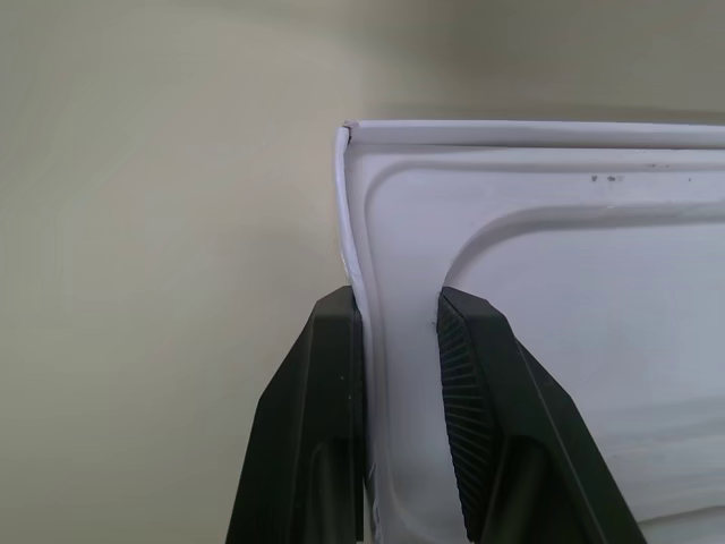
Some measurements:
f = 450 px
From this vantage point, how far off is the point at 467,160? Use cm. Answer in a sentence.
It's 10.7 centimeters away.

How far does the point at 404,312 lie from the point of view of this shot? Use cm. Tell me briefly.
Approximately 9.4 centimeters.

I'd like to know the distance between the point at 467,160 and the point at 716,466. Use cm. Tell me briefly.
Just about 8.8 centimeters.

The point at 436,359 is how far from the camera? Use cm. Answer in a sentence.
The point at 436,359 sits about 9.4 centimeters away.

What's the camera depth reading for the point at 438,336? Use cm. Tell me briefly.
Depth: 8.7 centimeters.

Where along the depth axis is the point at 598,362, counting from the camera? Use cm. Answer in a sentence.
It's roughly 10.5 centimeters from the lens.

